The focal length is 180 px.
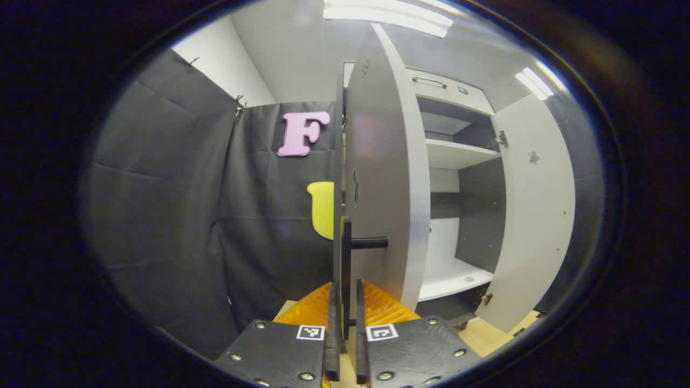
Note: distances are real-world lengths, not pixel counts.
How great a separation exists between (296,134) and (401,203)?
2.903 feet

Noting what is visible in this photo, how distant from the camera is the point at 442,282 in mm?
450

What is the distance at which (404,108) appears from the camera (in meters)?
0.10

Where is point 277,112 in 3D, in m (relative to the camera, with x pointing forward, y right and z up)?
(0.832, -0.383, 0.568)

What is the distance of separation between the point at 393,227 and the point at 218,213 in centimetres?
88.2

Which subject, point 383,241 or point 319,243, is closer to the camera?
point 383,241

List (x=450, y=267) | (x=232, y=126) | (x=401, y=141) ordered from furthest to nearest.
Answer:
(x=232, y=126), (x=450, y=267), (x=401, y=141)

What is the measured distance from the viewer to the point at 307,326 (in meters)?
0.06

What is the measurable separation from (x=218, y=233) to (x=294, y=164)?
0.57 meters

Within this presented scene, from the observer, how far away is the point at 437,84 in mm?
382

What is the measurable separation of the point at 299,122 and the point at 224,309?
131.7 cm

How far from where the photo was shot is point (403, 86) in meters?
0.10

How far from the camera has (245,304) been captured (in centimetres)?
69.7

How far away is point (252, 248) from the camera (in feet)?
2.39

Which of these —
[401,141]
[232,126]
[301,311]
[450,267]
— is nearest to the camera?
[301,311]

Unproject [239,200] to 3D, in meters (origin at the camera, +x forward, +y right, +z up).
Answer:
(0.731, -0.512, -0.008)

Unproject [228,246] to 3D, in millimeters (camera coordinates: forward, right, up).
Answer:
(694, -580, -269)

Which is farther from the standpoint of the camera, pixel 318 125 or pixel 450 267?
pixel 318 125

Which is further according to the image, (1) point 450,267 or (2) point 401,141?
(1) point 450,267

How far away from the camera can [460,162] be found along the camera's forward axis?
52.9 cm

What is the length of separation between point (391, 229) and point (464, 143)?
711 millimetres

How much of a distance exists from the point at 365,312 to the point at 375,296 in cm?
2.3

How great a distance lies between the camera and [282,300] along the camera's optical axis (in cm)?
74.7
